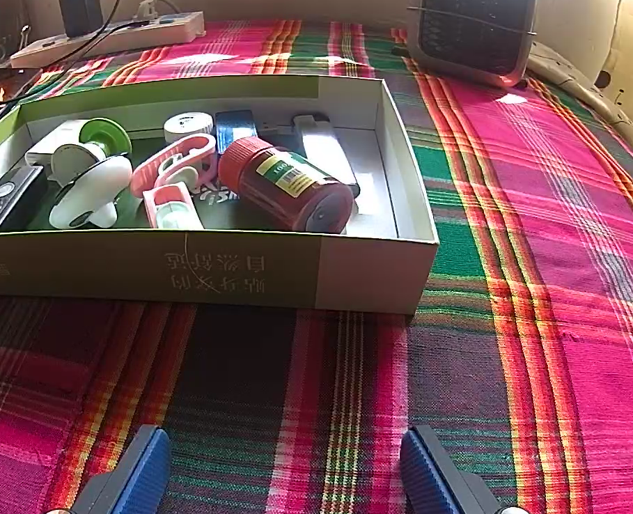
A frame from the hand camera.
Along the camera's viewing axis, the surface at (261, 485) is 10.8cm out.
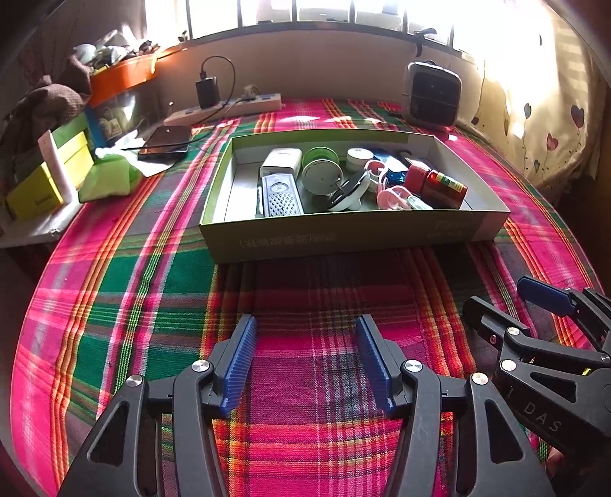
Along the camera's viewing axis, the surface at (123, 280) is 14.8cm out.
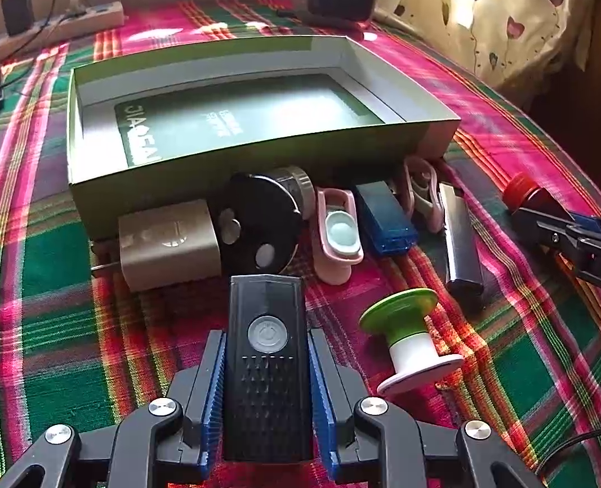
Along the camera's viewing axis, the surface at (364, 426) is 7.3cm out.
